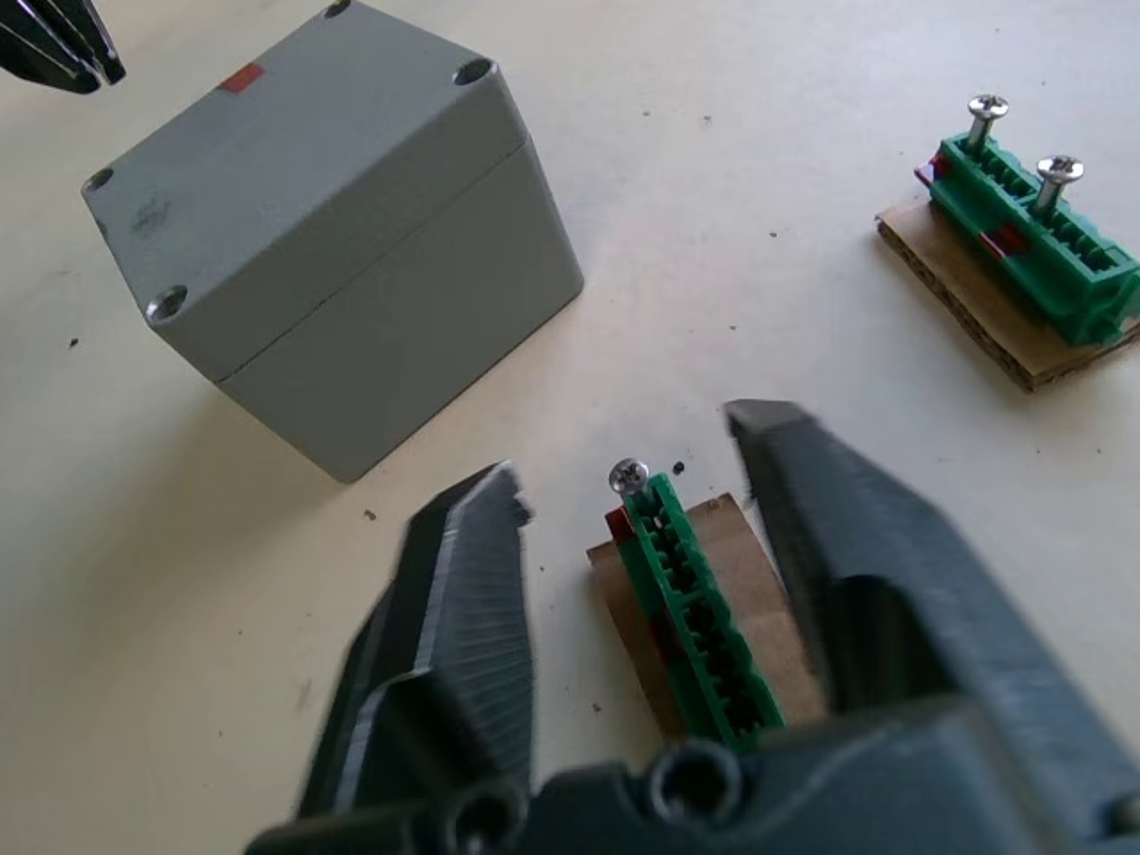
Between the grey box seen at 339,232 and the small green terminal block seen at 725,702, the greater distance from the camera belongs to the grey box.
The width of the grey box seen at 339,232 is 74 millimeters.
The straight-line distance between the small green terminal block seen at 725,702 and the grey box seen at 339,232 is 100 millimeters.
